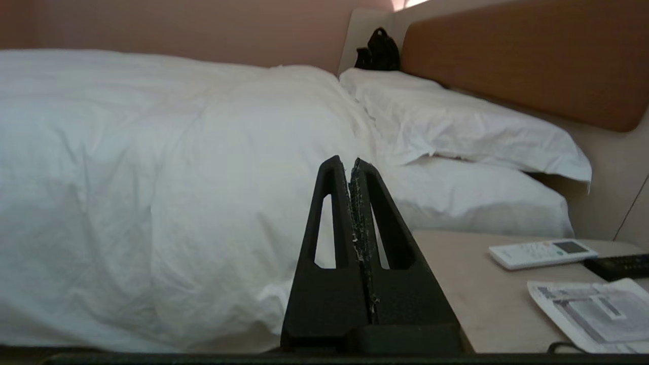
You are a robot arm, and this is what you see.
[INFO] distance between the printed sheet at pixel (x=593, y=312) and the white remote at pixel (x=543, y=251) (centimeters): 14.3
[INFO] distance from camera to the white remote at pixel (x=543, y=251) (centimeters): 53.9
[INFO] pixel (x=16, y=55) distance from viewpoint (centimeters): 127.6
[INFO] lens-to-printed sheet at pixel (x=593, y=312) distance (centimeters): 40.6
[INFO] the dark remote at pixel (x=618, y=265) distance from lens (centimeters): 52.4
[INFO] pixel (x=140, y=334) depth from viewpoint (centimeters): 59.8
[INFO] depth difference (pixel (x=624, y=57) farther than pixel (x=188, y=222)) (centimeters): 14.8
